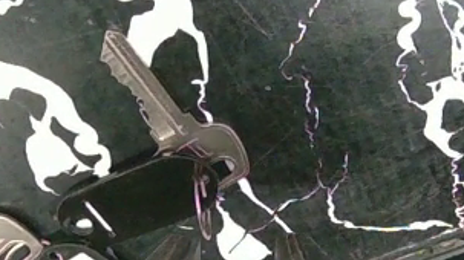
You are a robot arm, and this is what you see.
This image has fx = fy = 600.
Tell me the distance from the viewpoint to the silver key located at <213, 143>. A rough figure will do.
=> 0.16 m.
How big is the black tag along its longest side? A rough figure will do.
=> 0.05 m.
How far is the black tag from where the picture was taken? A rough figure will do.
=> 0.17 m.
